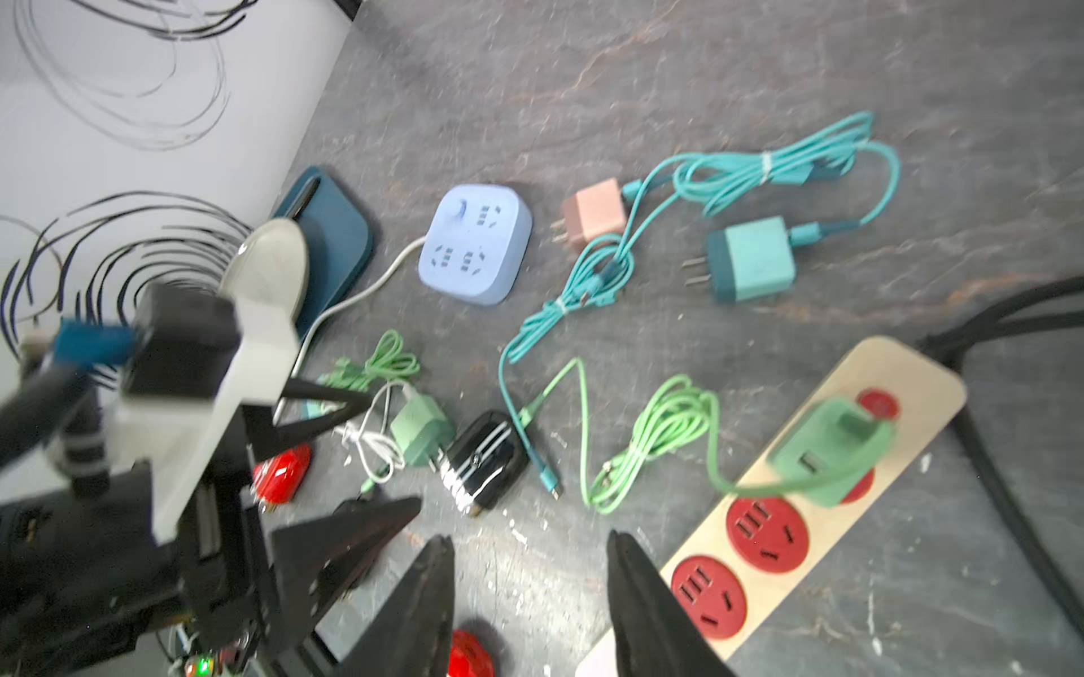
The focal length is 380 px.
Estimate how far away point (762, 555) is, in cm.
19.4
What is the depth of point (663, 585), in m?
0.075
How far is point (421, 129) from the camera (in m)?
0.464
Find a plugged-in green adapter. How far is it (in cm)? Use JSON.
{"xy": [837, 443], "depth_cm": 15.4}
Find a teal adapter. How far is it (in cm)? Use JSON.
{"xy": [751, 257], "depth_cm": 23.4}
